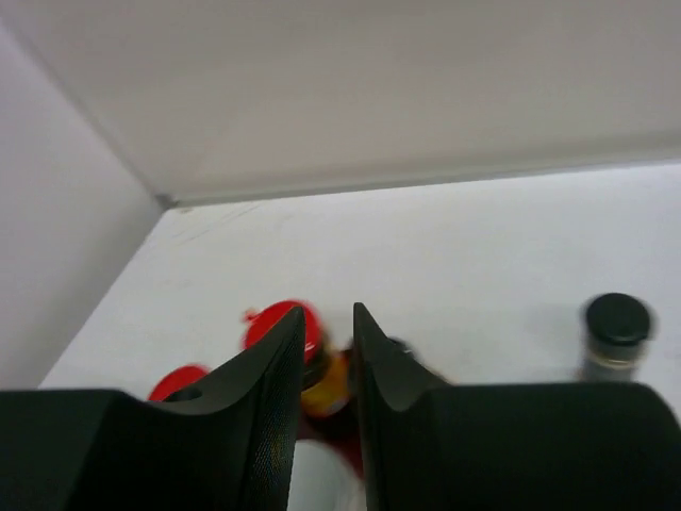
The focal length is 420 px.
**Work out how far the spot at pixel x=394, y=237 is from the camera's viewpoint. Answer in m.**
0.540

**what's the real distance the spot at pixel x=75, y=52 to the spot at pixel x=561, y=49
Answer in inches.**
27.0

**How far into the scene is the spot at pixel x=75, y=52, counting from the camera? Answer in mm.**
642

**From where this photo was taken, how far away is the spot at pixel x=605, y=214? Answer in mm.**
450

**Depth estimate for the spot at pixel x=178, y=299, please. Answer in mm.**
614

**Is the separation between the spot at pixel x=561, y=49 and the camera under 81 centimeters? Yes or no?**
Yes

